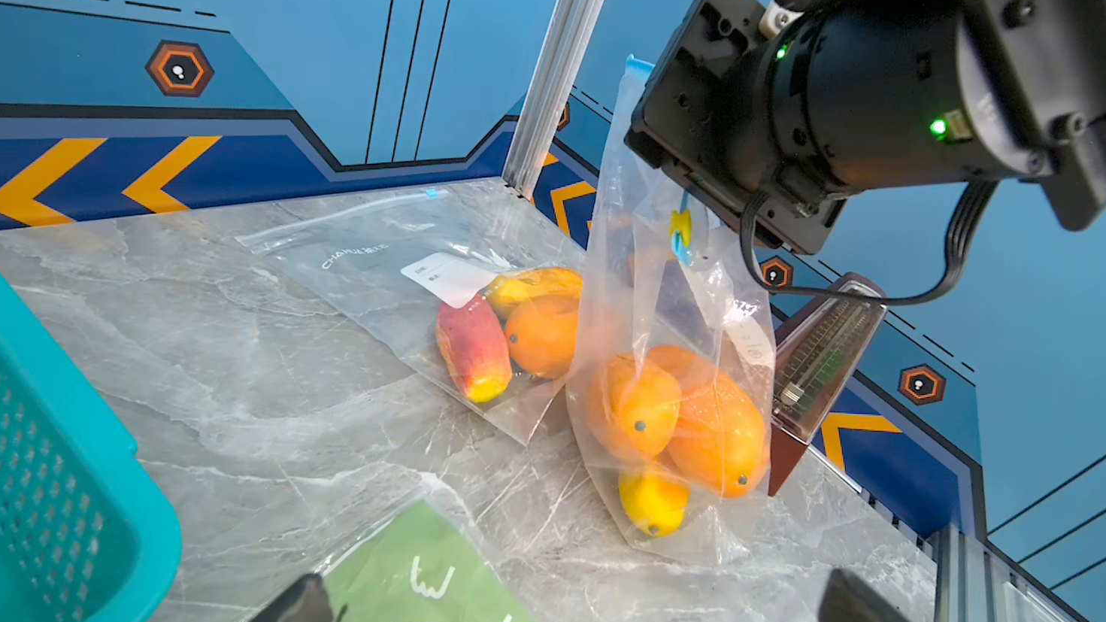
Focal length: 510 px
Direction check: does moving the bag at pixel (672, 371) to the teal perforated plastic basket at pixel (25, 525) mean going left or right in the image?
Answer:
left
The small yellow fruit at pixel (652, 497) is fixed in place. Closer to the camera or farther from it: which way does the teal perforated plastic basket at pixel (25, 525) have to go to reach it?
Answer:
farther
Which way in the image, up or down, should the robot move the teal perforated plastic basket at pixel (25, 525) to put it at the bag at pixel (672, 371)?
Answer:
up
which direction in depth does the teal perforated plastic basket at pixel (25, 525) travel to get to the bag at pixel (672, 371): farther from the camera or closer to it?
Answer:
farther
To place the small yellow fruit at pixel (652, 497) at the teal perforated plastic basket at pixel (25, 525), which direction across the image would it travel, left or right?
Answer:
left
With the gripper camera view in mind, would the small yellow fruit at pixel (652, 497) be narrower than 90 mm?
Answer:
Yes
